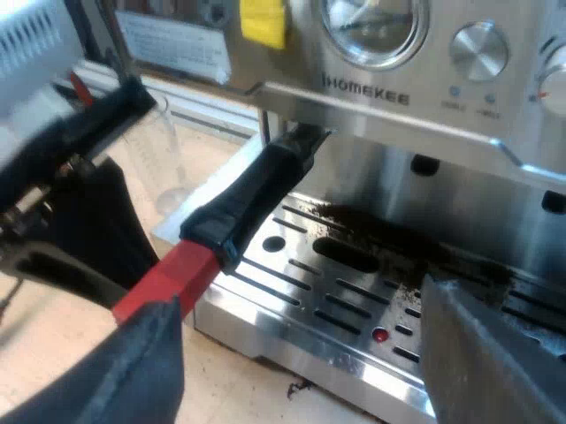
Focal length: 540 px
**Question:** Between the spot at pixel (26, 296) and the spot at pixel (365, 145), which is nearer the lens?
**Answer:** spot at pixel (365, 145)

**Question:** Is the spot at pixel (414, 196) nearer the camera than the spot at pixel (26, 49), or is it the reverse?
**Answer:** spot at pixel (26, 49)

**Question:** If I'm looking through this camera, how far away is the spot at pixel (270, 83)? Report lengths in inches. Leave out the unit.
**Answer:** 10.0

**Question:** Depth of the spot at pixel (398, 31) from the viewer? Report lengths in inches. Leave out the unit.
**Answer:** 7.8

